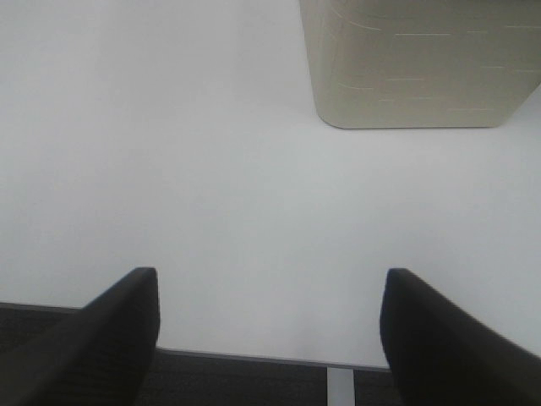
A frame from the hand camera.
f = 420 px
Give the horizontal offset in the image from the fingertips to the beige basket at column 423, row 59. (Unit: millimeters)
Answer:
132 to the right
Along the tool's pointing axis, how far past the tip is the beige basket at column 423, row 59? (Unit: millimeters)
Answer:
266
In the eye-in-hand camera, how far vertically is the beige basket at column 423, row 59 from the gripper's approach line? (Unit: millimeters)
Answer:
46 up
